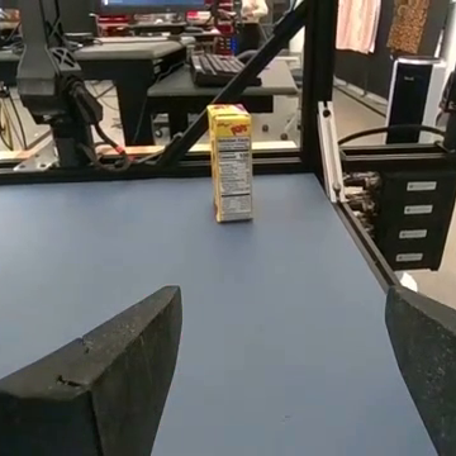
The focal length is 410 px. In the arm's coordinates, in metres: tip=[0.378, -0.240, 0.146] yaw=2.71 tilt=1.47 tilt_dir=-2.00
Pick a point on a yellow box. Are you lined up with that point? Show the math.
Yellow box: at (228, 118)
Where the gripper would land if lowered straight down: below the image
Error right in the image ≈ -0.033 m
Error up in the image ≈ 0.342 m
Image right, in the arm's axes = (cos(yaw), sin(yaw)) = (cos(2.71), sin(2.71)) = (-0.908, 0.418)
Image up, in the arm's axes = (-sin(yaw), cos(yaw)) = (-0.418, -0.908)
Move = error right · image right + error up · image up = -0.033 · (-0.908, 0.418) + 0.342 · (-0.418, -0.908) = (-0.113, -0.324) m
Goal = tip + move = (0.378, -0.240) + (-0.113, -0.324) = (0.265, -0.564) m
Length of the move = √((-0.113)² + (-0.324)²) = 0.343 m
Lined up (within 0.02 m)? 0.343 ≥ 0.02, so no
